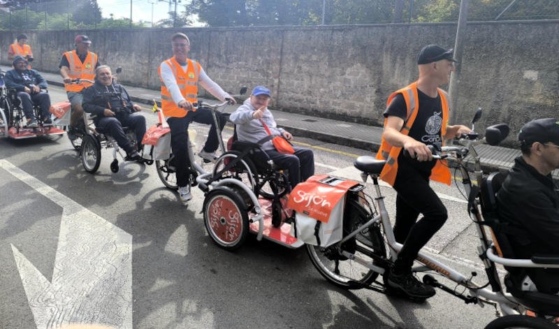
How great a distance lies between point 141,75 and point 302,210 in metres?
19.0

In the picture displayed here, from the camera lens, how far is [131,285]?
3434 millimetres

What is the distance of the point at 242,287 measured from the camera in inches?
135

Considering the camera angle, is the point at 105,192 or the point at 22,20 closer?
the point at 105,192

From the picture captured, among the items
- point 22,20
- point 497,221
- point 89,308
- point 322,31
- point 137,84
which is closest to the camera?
point 497,221

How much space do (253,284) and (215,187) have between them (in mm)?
1076

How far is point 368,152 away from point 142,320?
7066 millimetres

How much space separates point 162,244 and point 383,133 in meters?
2.52

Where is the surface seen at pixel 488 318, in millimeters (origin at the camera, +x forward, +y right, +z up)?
(3113, 1575, -1157)

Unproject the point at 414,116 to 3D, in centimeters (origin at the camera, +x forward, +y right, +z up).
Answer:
(296, 97, 34)

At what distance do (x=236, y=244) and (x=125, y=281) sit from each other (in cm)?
103

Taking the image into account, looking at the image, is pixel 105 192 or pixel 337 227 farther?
pixel 105 192

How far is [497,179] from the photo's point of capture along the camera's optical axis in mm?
2596

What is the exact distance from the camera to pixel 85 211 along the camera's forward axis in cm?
497

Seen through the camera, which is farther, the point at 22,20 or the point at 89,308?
the point at 22,20

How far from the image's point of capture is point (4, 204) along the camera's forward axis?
5.08 m

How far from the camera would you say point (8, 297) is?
319 centimetres

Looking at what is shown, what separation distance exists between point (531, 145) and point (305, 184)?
1570 millimetres

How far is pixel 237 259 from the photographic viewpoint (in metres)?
3.90

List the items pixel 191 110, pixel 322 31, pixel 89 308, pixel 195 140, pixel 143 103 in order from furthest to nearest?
pixel 143 103 > pixel 322 31 > pixel 195 140 > pixel 191 110 > pixel 89 308

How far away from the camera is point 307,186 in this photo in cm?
327

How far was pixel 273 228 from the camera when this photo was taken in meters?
4.00

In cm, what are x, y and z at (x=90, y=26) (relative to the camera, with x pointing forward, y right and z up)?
(3281, -1500, 1098)
